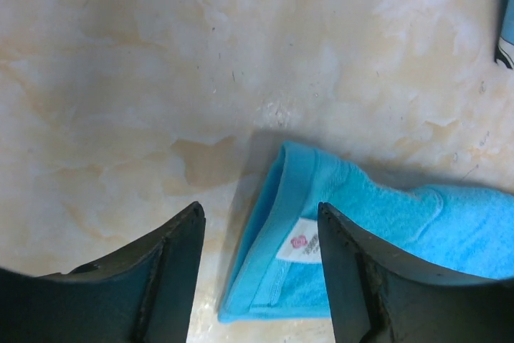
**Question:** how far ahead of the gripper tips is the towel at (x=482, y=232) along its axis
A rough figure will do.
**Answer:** 3 centimeters

